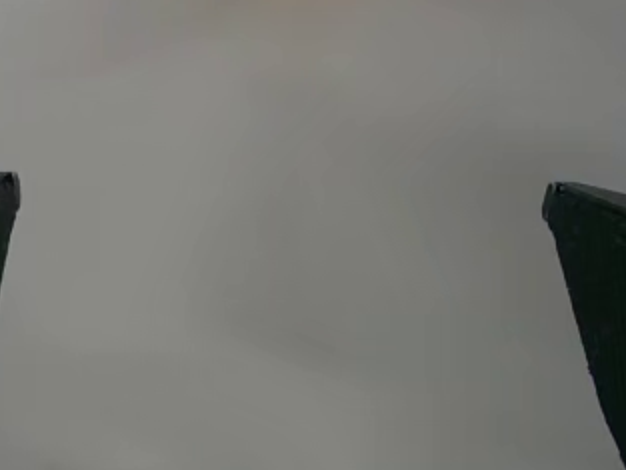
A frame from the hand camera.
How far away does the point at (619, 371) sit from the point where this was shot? 8.9 centimetres
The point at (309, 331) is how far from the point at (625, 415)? 8.2 centimetres
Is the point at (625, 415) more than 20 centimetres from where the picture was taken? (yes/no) No
